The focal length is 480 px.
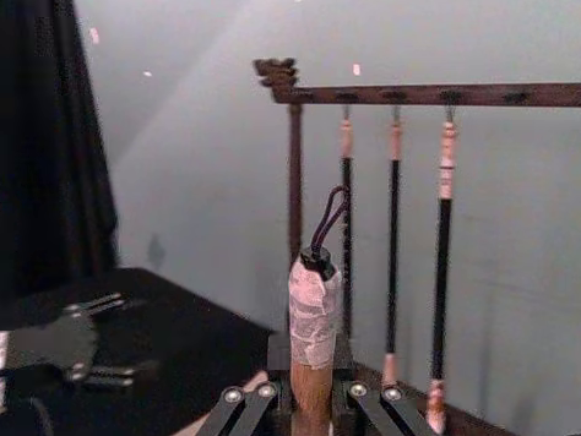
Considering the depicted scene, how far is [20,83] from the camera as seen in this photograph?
914mm

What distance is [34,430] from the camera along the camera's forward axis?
532 millimetres

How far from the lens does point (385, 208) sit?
525mm

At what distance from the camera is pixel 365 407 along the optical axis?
0.427 feet

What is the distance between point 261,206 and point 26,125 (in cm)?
56.8

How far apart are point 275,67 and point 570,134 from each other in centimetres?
24.7

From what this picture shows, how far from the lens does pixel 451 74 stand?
43.4 centimetres

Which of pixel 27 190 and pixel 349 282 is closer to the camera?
pixel 349 282

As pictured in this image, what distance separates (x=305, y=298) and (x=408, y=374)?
48.0cm

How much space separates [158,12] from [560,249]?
648mm

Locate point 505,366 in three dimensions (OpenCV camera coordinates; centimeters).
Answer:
(20.6, 14.3, 47.0)

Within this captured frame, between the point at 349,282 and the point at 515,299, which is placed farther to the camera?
the point at 515,299

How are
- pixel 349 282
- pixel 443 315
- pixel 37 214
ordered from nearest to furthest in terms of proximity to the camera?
pixel 443 315, pixel 349 282, pixel 37 214

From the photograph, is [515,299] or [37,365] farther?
[515,299]

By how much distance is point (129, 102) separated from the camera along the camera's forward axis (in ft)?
2.85

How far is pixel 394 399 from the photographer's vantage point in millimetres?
134

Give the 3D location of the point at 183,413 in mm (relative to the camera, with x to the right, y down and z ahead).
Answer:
(-120, 218, 547)

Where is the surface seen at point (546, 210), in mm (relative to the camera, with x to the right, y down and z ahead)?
(215, -7, 407)

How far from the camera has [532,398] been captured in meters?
0.46

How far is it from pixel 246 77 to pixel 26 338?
0.40 metres

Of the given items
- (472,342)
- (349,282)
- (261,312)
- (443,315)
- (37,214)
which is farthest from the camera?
(37,214)

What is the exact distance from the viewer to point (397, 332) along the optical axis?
0.56m

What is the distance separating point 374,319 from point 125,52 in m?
0.63
